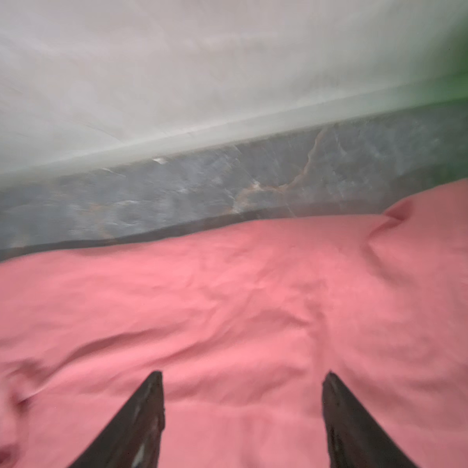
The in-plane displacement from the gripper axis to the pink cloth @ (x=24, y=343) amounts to 22.2 centimetres to the left and 12.7 centimetres down.
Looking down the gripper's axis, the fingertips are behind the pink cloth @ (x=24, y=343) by 13.3 centimetres.
